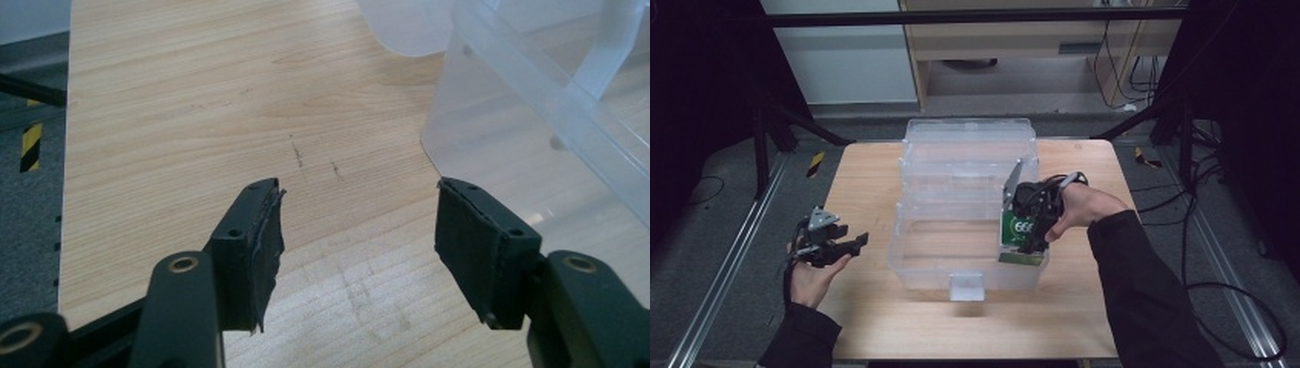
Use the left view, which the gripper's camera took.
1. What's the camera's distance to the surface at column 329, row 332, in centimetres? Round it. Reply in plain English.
The estimated depth of the surface at column 329, row 332 from the camera is 17cm.
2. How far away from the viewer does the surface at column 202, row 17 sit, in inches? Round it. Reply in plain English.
The depth of the surface at column 202, row 17 is 12in.
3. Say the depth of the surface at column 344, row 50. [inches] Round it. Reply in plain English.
From where the picture was taken, the surface at column 344, row 50 is about 11in away.
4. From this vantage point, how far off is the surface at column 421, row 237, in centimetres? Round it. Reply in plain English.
Relative to the camera, the surface at column 421, row 237 sits at a depth of 19cm.
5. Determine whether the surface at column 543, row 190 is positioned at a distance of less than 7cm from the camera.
no
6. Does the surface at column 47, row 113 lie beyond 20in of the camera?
yes
